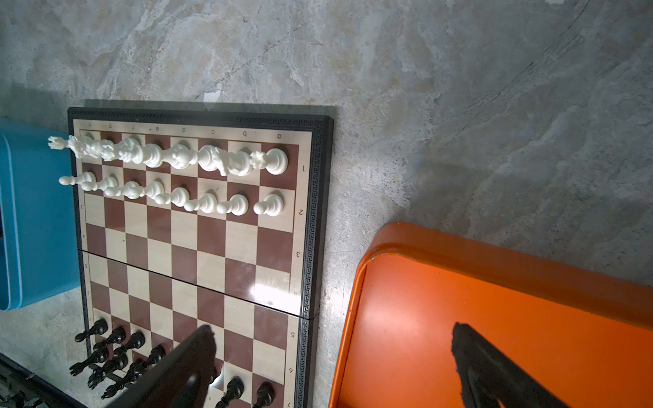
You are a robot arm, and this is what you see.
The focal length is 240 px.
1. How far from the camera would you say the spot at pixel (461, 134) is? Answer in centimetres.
15.2 centimetres
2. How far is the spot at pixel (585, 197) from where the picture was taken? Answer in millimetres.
135 millimetres
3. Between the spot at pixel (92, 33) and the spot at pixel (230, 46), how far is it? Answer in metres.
0.176 metres
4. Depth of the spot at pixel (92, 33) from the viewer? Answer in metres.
0.252 metres
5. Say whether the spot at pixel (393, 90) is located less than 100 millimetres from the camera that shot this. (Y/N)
N
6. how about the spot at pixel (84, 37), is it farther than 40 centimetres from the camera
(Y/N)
N
